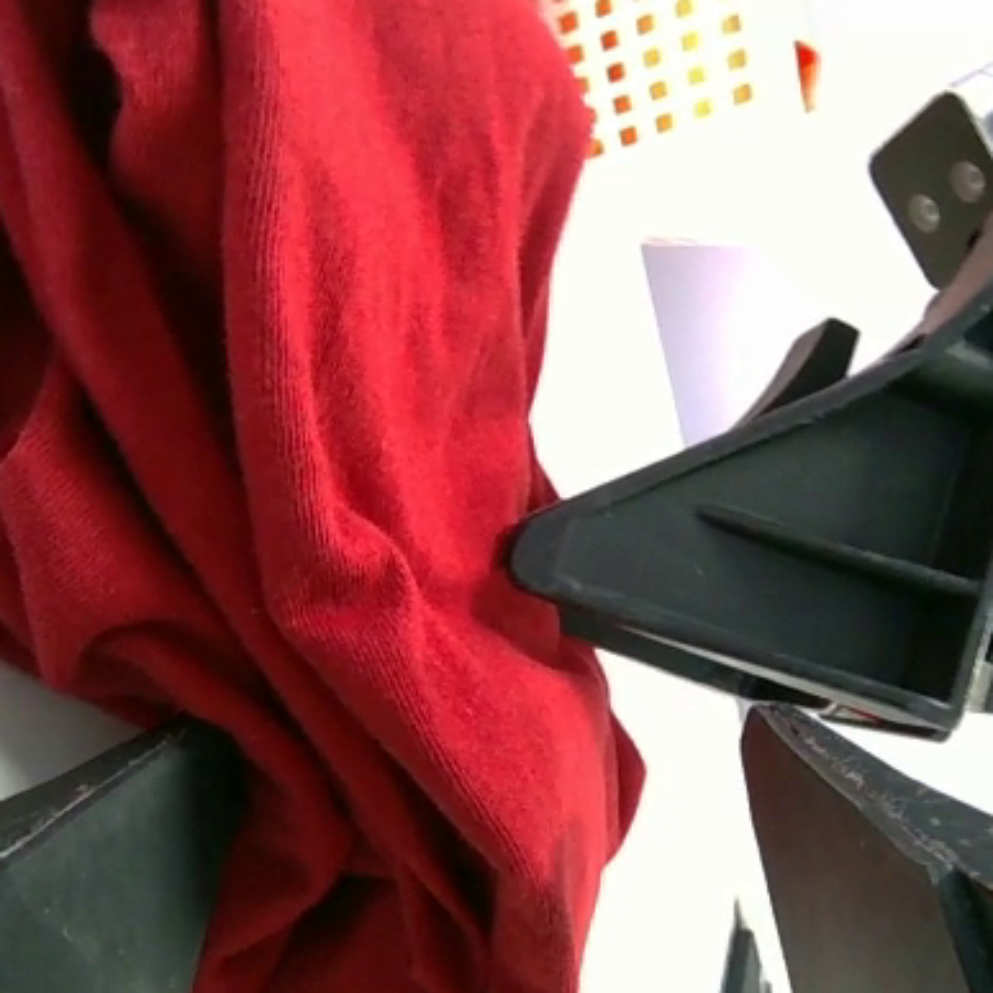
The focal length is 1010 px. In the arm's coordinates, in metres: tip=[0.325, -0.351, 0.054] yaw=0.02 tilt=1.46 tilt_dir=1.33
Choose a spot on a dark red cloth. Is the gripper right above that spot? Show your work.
Dark red cloth: pixel (150, 275)
Going straight down, the gripper lands at: (205, 754)
Offset right in the picture ≈ -0.062 m
Offset up in the picture ≈ 0.038 m
Picture right, in the arm's axes = (cos(yaw), sin(yaw)) = (cos(0.02), sin(0.02)) = (1.000, 0.020)
Picture up, in the arm's axes = (-sin(yaw), cos(yaw)) = (-0.020, 1.000)
Move = offset right · picture right + offset up · picture up = -0.062 · (1.000, 0.020) + 0.038 · (-0.020, 1.000) = (-0.063, 0.037) m
Target = tip + move = (0.325, -0.351) + (-0.063, 0.037) = (0.262, -0.314) m
Length of the move = √((-0.063)² + 0.037²) = 0.073 m
Lined up (within 0.02 m)? 0.073 ≥ 0.02, so no
